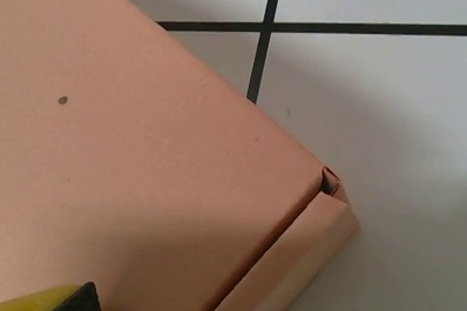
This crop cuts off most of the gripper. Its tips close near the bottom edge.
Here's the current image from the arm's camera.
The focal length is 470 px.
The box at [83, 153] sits 0.062 meters from the gripper's fingertips.
